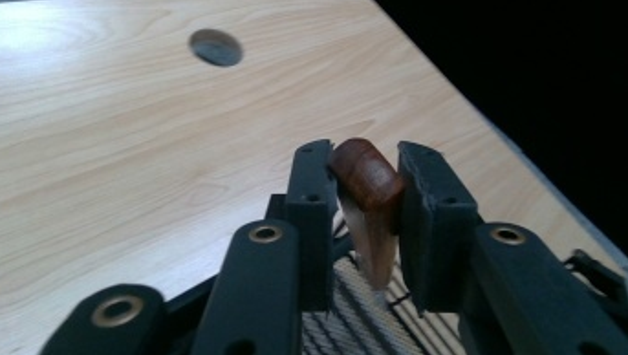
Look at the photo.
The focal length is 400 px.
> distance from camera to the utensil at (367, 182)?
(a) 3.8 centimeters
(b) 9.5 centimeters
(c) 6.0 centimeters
b
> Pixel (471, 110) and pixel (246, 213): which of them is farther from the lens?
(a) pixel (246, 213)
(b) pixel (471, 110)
b
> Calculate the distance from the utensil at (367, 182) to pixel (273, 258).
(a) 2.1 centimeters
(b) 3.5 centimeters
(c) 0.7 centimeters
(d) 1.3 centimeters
b
